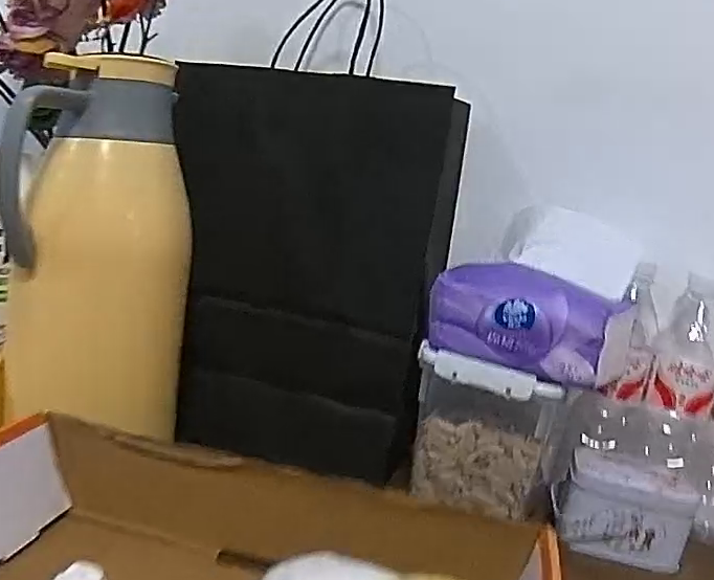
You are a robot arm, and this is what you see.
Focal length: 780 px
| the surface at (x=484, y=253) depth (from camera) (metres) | 0.69 |
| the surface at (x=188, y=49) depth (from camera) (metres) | 0.75 |
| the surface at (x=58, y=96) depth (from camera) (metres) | 0.49 |
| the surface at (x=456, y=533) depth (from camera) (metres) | 0.42 |
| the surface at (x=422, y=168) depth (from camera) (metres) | 0.59 |
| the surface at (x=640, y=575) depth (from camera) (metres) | 0.53 |
